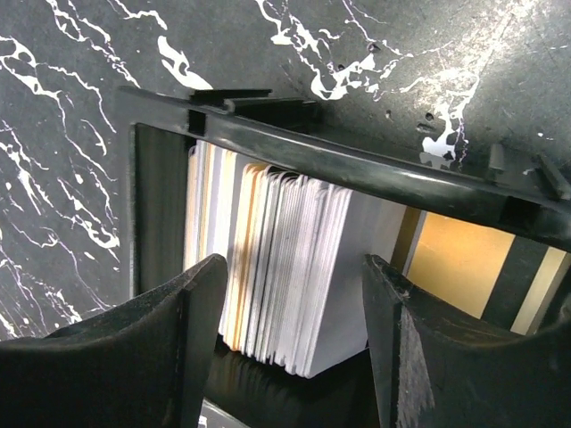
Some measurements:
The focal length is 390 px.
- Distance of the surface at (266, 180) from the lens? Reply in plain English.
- The distance from the camera to the surface at (266, 180) is 13 cm.
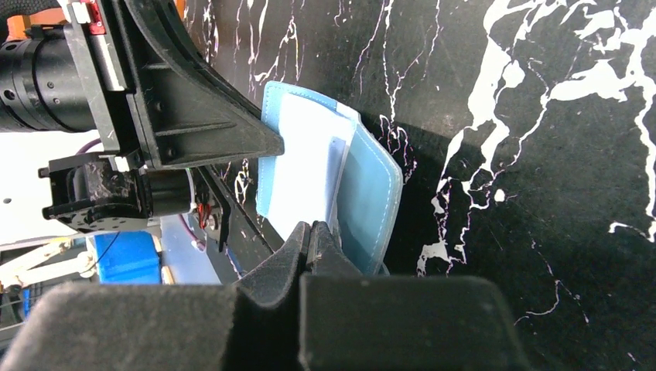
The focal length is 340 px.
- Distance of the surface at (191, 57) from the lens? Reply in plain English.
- The distance from the camera to the surface at (191, 57) is 21 cm.
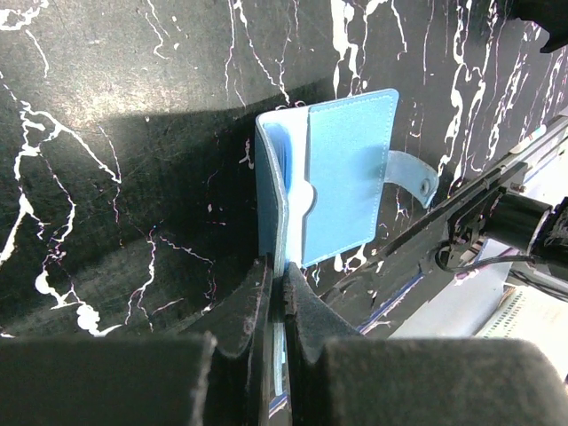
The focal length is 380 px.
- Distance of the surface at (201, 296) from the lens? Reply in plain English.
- The distance from the camera to the surface at (201, 296) is 20 cm.
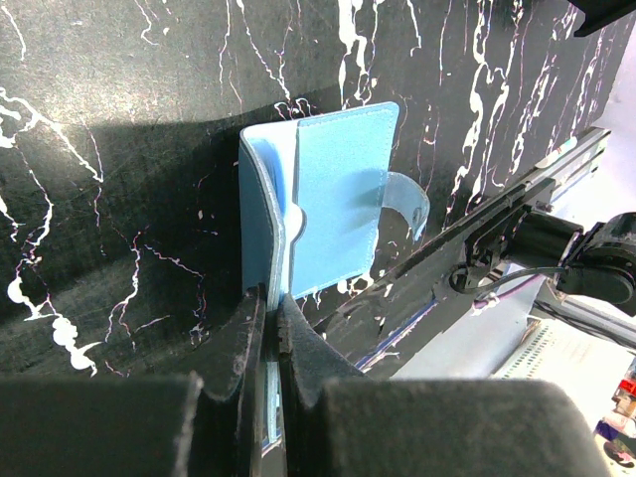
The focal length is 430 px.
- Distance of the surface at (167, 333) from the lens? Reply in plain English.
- The distance from the camera to the surface at (167, 333) is 19 cm.
